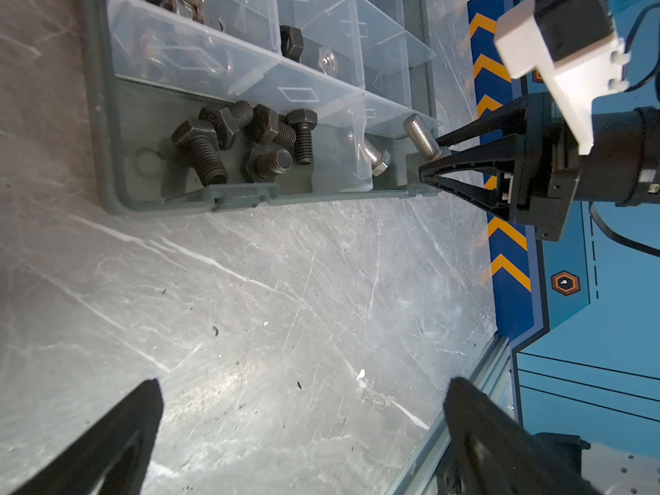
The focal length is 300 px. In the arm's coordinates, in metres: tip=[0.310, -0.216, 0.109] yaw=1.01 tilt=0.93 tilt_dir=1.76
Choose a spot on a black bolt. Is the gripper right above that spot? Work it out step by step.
Black bolt: pixel (302, 118)
Going straight down, the gripper lands at: (176, 341)
Gap right in the image ≈ 0.072 m
Gap up in the image ≈ 0.134 m
Image right, in the arm's axes = (cos(yaw), sin(yaw)) = (cos(1.01), sin(1.01)) = (0.532, 0.847)
Image up, in the arm's axes = (-sin(yaw), cos(yaw)) = (-0.847, 0.532)
Move = gap right × image right + gap up × image up = 0.072 × (0.532, 0.847) + 0.134 × (-0.847, 0.532) = (-0.075, 0.132) m
New position = tip + move = (0.310, -0.216) + (-0.075, 0.132) = (0.235, -0.084) m
Distance to move = √((-0.075)² + 0.132²) = 0.152 m
Lined up (within 0.02 m)? 0.152 ≥ 0.02, so no
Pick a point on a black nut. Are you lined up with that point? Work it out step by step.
Black nut: pixel (214, 113)
Going straight down, the gripper lands at: (176, 341)
Gap right in the image ≈ 0.006 m
Gap up in the image ≈ 0.115 m
Image right, in the arm's axes = (cos(yaw), sin(yaw)) = (cos(1.01), sin(1.01)) = (0.532, 0.847)
Image up, in the arm's axes = (-sin(yaw), cos(yaw)) = (-0.847, 0.532)
Move = gap right × image right + gap up × image up = 0.006 × (0.532, 0.847) + 0.115 × (-0.847, 0.532) = (-0.094, 0.066) m
New position = tip + move = (0.310, -0.216) + (-0.094, 0.066) = (0.216, -0.150) m
Distance to move = √((-0.094)² + 0.066²) = 0.115 m
Lined up (within 0.02 m)? 0.115 ≥ 0.02, so no
